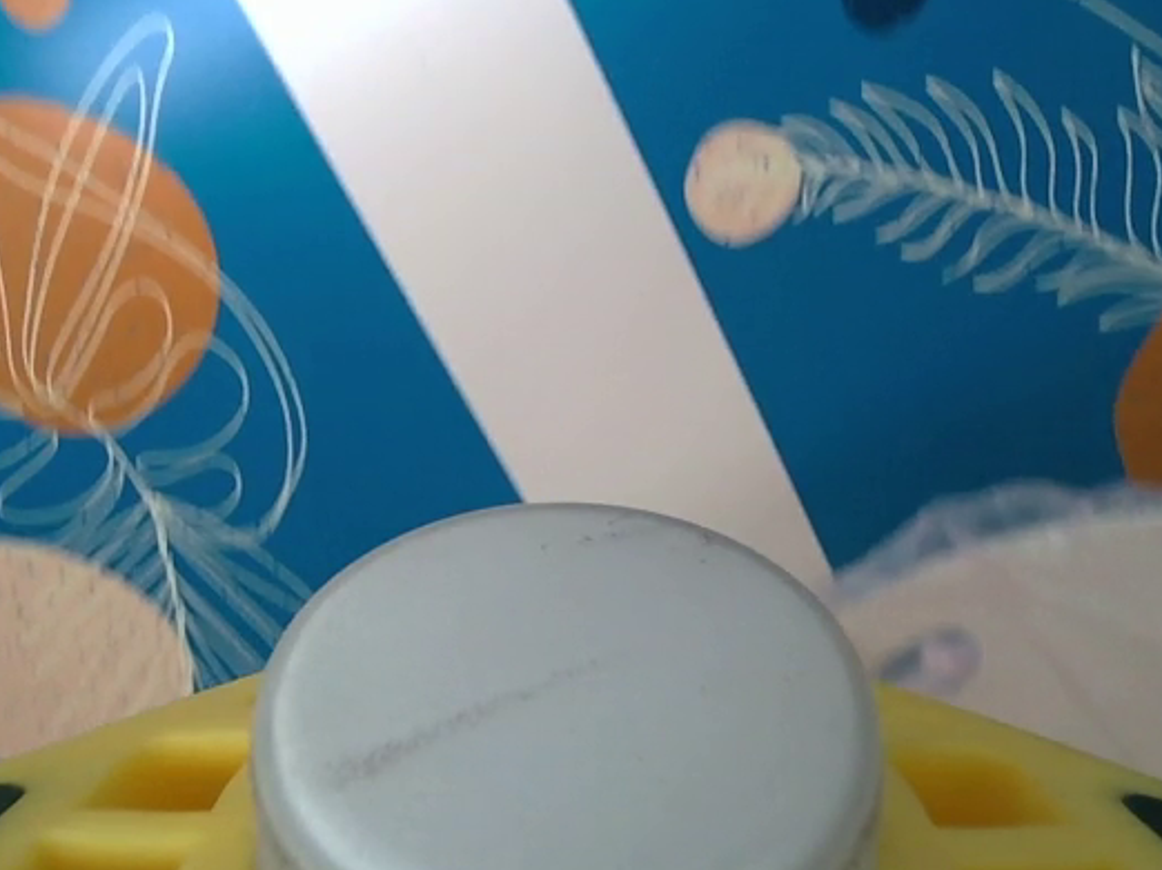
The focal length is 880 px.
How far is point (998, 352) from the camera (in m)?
0.40
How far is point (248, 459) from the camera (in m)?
0.44
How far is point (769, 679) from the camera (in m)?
0.06
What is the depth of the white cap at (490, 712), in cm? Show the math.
Real size ≈ 4.1 cm
Opposite edges: (259, 712), (873, 712)
Size in the image = 873 − 259 = 614 px
Depth = focal length × real size / size in the image = 880 × 4.1 / 614 = 5.9 cm
